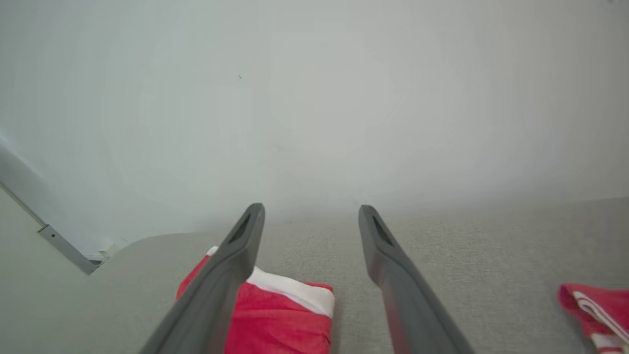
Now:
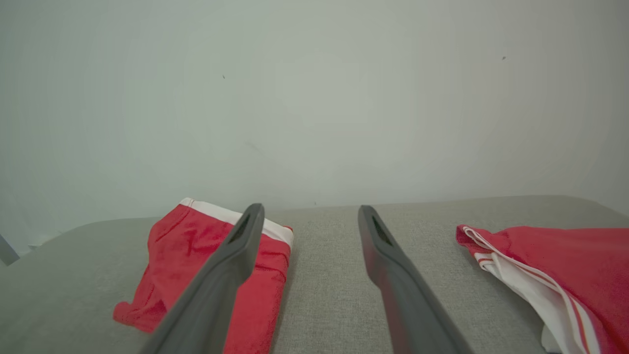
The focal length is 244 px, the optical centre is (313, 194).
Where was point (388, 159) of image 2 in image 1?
[492, 126]
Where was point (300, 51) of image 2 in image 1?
[356, 0]
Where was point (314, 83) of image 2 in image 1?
[379, 40]
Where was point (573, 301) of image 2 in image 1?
out of view
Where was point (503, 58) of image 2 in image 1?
out of view
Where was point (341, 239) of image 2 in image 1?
[446, 269]
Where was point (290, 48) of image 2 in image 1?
out of view
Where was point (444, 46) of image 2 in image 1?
out of view
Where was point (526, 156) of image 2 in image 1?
out of view
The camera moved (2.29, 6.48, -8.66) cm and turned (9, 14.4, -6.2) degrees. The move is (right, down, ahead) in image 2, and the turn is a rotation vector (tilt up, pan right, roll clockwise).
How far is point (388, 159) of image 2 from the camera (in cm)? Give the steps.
Match in image 1: (492, 126)
Lens distortion: small
With the camera's turn undone = (492, 126) rotated by (-9, -14.4, 6.2) degrees = (411, 186)
Parallax in y = 186 - 159 = 27 px
Pixels from centre = 186 - 194 = -8 px
Depth = (focal length × move down - pixels from centre × move ahead) / parallax = (244 × 6.48 - (-8) × (-8.66)) / 27 = (1581.12 - 69.28) / 27 = 1511.84 / 27 = 56.0 cm
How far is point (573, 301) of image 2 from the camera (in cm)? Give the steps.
Match in image 1: out of view, so can't triangulate
Depth by eye ≈ 17.0 cm
